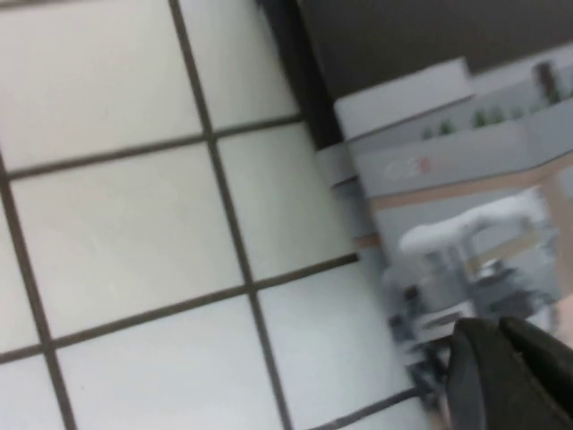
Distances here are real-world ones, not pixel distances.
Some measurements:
distance pixel 21,84 to pixel 108,392	9.3 centimeters
pixel 108,392 distance to camera	16.0 centimeters
which nearer pixel 21,84 or pixel 341,260	Pixel 21,84
measured distance pixel 302,298 to pixel 337,357	2.4 centimeters
pixel 493,412 z distance from camera	7.8 centimeters
pixel 302,298 camera range	17.7 centimeters
pixel 311,208–pixel 341,260 distance	2.1 centimeters
